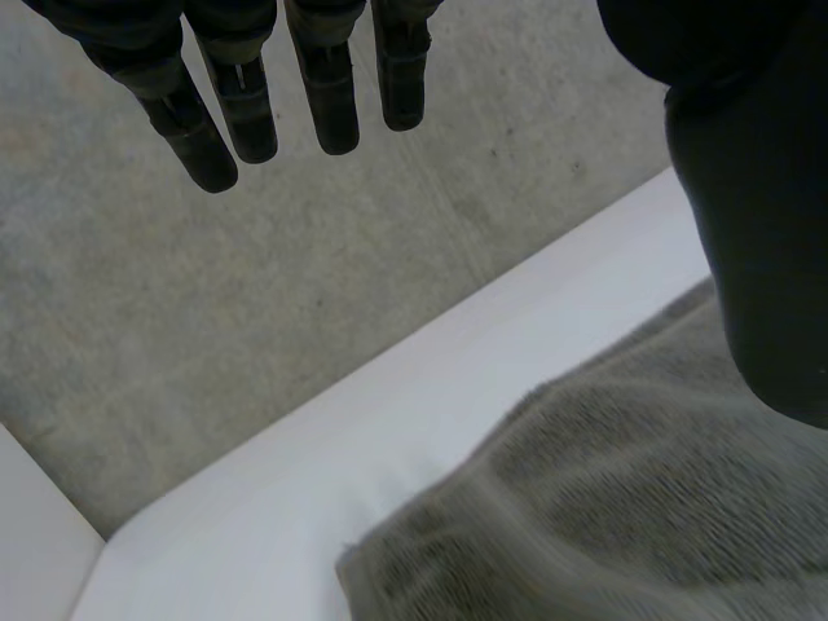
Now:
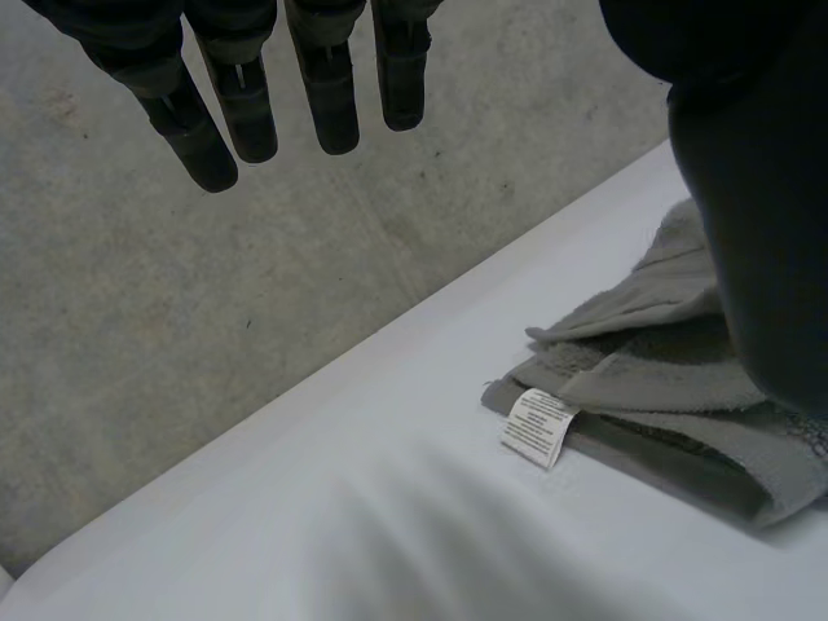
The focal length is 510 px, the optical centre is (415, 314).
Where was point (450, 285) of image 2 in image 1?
[519, 267]
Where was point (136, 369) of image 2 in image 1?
[212, 346]
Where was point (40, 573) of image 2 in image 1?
[130, 538]
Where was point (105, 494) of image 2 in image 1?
[183, 466]
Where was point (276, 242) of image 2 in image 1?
[347, 221]
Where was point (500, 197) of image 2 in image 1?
[570, 176]
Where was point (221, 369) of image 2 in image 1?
[293, 347]
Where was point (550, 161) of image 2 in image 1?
[623, 138]
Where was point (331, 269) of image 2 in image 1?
[401, 249]
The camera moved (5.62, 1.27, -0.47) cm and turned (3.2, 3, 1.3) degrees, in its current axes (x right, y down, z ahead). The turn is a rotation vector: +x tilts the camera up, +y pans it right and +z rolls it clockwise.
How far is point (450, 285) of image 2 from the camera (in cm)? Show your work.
Same point in image 1: (519, 267)
Lens distortion: small
Corrected for the turn = (519, 267) rotated by (-3.2, -3, -1.3) degrees = (490, 294)
Parallax in x = 490 - 450 = 40 px
Pixels from centre = 490 - 415 = 75 px
Depth = (focal length * move right - pixels from centre * move ahead) / parallax = (510 * 5.62 - 75 * (-0.47)) / 40 = (2866.2 - (-35.25)) / 40 = 2901.45 / 40 = 72.5 cm
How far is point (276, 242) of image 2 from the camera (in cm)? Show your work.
Same point in image 1: (347, 221)
Lens distortion: small
Corrected for the turn = (347, 221) rotated by (-3.2, -3, -1.3) degrees = (319, 251)
Parallax in x = 319 - 276 = 43 px
Pixels from centre = 319 - 415 = -96 px
Depth = (focal length * move right - pixels from centre * move ahead) / parallax = (510 * 5.62 - (-96) * (-0.47)) / 43 = (2866.2 - 45.12) / 43 = 2821.08 / 43 = 65.6 cm
